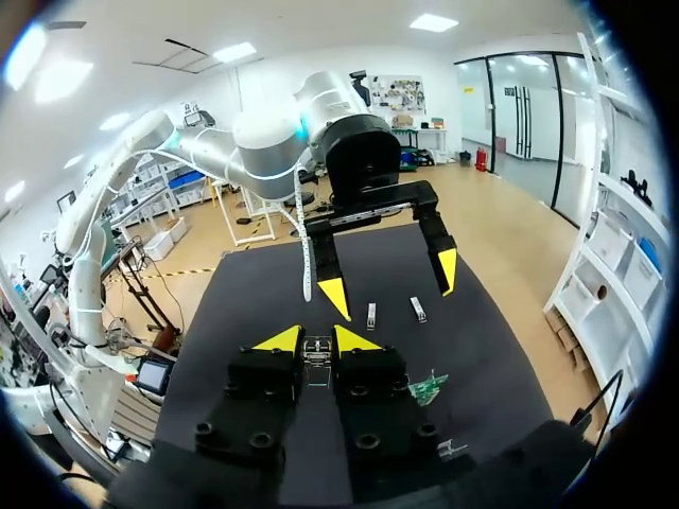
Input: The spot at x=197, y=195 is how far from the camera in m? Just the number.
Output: 3.97
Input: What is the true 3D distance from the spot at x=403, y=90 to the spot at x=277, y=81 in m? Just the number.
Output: 2.39
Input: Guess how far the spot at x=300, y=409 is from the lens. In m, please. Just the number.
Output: 0.28
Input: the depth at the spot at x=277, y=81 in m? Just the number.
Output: 3.17
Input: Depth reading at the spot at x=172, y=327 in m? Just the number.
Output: 1.30
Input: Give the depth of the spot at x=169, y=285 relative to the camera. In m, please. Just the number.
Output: 1.89
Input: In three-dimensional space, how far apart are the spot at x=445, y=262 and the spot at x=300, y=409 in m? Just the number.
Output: 0.29
